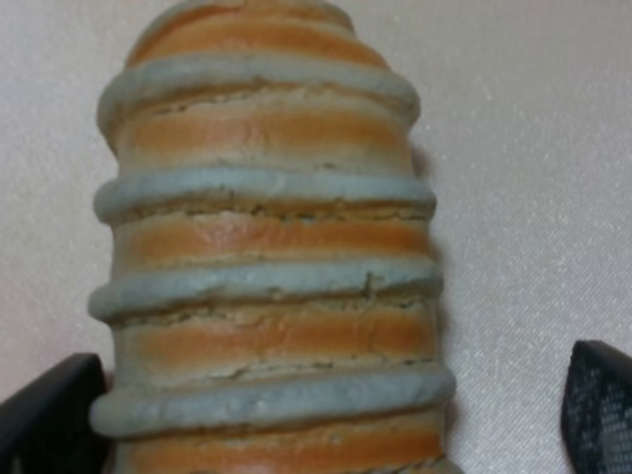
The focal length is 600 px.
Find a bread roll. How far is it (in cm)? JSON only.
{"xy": [264, 303], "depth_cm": 9.1}
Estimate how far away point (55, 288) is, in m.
0.132
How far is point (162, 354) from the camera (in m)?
0.093
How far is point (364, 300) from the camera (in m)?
0.096
